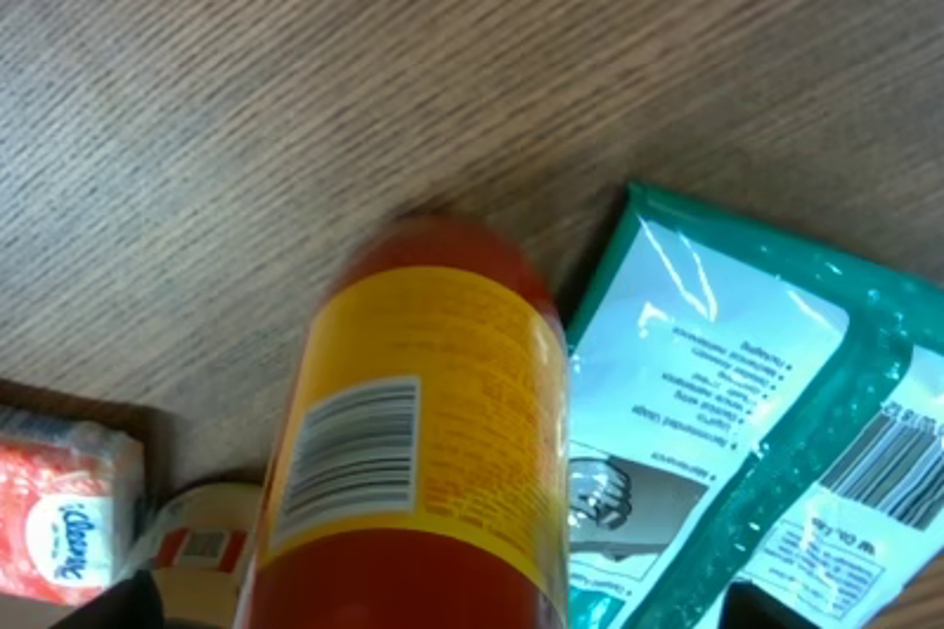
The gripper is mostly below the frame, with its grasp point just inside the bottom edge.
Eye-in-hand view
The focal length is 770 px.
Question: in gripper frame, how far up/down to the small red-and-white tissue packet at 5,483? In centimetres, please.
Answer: It's 5.8 cm down.

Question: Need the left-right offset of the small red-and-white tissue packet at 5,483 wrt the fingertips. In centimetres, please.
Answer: Best guess: 12.4 cm to the left.

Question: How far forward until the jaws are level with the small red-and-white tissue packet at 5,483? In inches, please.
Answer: Roughly 4.3 in ahead of the tips.

